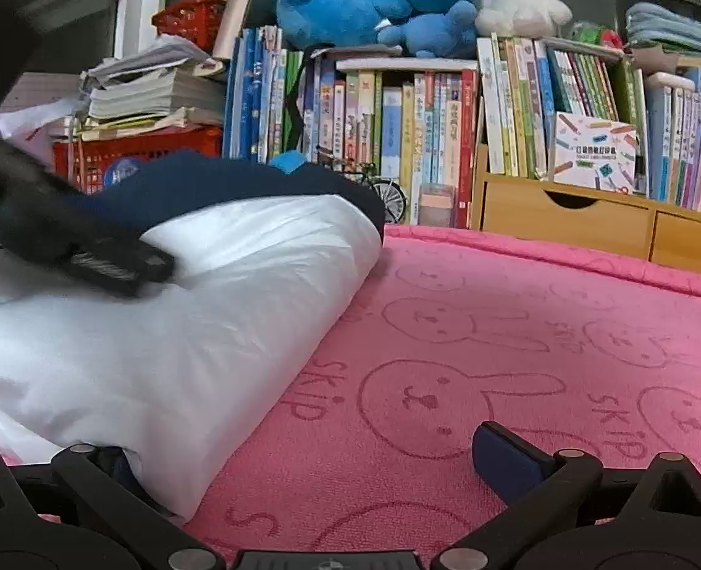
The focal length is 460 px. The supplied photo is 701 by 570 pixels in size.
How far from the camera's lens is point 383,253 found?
1.453ft

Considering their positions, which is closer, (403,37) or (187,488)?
(187,488)

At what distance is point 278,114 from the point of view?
2.013ft

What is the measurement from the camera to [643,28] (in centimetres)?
51.2

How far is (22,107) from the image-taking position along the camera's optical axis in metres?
0.62

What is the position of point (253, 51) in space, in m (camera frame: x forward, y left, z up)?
(0.589, 0.134, 0.335)

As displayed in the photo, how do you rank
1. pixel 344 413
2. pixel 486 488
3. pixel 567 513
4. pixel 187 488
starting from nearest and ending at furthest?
pixel 567 513
pixel 187 488
pixel 486 488
pixel 344 413

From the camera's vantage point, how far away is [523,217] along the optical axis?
54.7 cm

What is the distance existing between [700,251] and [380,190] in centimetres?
45.2

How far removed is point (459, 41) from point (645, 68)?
0.27 meters

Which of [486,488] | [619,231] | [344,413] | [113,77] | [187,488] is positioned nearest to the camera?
[187,488]

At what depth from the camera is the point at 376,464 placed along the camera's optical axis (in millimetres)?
146

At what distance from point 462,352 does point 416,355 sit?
2.6cm

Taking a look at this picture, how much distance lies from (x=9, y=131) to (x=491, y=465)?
0.73m

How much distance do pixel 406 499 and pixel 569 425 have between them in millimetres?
84

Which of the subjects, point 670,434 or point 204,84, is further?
point 204,84

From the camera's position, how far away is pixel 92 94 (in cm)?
62.8

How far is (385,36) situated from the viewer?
0.58 m

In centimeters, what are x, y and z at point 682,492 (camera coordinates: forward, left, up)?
(6.5, -6.5, -3.8)

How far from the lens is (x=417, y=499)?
13.0 cm

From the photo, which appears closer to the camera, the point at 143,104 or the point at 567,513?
the point at 567,513

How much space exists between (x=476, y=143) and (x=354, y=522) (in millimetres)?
536

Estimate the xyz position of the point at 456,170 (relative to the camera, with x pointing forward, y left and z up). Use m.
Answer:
(0.598, -0.142, 0.154)
